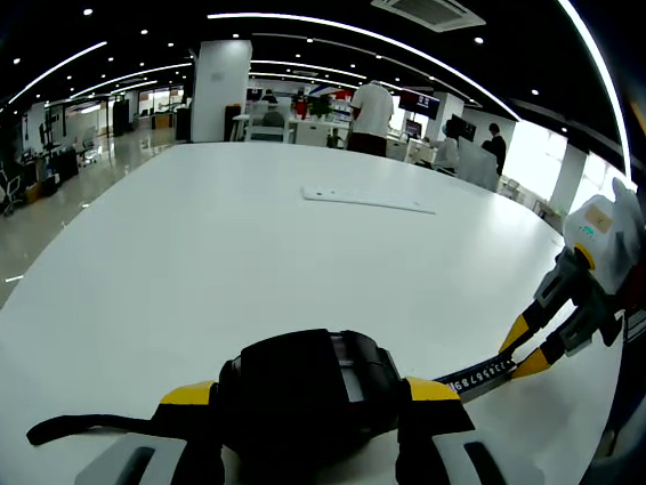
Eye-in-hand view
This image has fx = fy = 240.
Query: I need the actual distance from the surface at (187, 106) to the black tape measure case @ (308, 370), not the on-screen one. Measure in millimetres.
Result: 5961mm
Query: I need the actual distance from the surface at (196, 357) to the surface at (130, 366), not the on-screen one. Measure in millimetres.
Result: 57mm
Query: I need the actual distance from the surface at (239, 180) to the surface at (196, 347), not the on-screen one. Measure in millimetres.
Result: 372mm
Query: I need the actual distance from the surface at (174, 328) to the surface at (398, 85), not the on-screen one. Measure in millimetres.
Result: 7574mm
